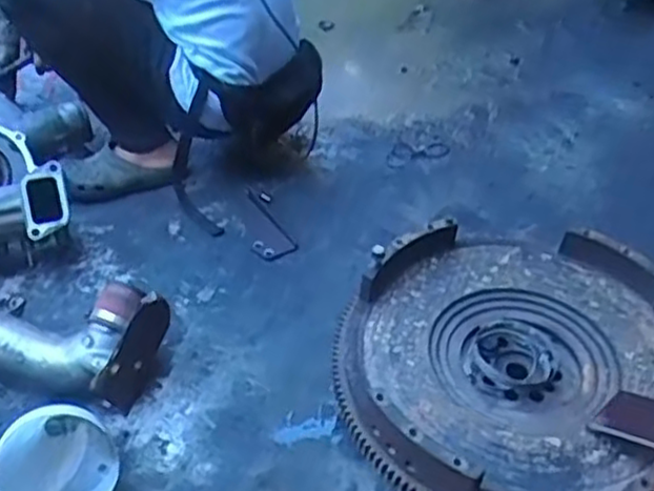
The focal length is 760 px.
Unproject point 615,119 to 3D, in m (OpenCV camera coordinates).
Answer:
(0.548, -0.239, 1.521)

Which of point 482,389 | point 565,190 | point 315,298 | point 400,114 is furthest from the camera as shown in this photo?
point 400,114

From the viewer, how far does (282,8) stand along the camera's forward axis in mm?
1223

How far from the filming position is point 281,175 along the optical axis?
1378 millimetres

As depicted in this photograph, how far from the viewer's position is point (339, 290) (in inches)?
46.65

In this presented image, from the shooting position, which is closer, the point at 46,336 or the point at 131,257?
the point at 46,336

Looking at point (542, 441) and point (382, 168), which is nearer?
point (542, 441)

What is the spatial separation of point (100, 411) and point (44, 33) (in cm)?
60.4

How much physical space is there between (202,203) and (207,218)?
0.121ft

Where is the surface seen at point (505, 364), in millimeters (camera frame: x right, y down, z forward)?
(237, 161, 1038)

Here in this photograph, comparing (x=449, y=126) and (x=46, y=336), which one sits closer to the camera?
(x=46, y=336)

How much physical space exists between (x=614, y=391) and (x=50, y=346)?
28.64 inches

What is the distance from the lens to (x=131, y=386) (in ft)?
3.356

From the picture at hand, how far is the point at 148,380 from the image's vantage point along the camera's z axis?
3.484ft

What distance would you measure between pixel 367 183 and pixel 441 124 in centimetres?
22.3

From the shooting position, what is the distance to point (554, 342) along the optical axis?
1.055m

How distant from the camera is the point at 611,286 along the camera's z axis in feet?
3.594

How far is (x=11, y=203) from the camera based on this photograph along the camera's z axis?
3.733 feet

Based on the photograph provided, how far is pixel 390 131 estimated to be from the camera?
1.482 m

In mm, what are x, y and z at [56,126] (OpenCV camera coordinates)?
(-495, -216, 1360)

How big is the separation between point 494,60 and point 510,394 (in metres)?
0.876

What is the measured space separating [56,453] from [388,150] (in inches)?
31.95

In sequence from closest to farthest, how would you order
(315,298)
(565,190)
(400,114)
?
(315,298) → (565,190) → (400,114)
